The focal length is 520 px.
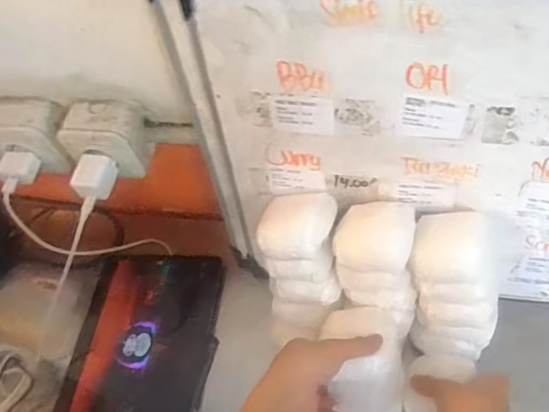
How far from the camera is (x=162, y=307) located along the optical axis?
0.70m

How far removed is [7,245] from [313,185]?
1.626 ft

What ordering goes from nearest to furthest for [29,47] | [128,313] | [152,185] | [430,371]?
1. [430,371]
2. [29,47]
3. [128,313]
4. [152,185]

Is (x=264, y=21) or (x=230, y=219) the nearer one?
(x=264, y=21)

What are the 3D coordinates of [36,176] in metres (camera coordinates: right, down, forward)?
(-0.272, -0.033, 0.645)

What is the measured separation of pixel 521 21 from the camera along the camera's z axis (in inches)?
14.81

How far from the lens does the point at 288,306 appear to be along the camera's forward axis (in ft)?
1.96

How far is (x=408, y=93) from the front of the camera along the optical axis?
45.1 cm

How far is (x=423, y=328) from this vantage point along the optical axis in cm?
57.3

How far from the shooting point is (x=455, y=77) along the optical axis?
1.406 ft

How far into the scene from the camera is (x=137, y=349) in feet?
2.19

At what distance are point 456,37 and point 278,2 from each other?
14.5 cm

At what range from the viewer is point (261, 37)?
17.92 inches

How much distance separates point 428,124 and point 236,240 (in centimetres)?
30.7

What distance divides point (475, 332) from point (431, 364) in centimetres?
6.0

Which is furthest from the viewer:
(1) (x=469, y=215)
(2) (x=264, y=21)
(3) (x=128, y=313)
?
(3) (x=128, y=313)

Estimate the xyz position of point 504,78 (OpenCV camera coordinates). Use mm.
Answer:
(192, -106, 417)

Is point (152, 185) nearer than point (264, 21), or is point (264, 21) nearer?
point (264, 21)

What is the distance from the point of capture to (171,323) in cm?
68.8

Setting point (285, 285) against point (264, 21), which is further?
point (285, 285)

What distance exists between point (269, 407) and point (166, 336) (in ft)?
0.99

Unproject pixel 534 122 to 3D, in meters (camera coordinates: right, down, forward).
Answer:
(0.230, -0.074, 0.436)

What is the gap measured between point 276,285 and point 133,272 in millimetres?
240
